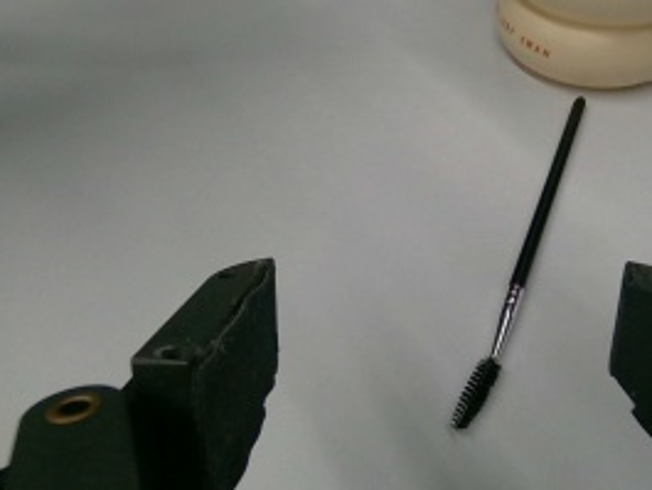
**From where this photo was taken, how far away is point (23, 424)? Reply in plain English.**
Close to 6.8 cm.

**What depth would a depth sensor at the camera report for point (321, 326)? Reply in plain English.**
Looks like 19.4 cm.

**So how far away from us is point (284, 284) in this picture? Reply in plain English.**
Roughly 20.8 cm from the viewpoint.

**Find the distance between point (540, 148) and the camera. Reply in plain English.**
It's 22.6 cm away.

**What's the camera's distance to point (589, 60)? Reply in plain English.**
It's about 22.6 cm away.

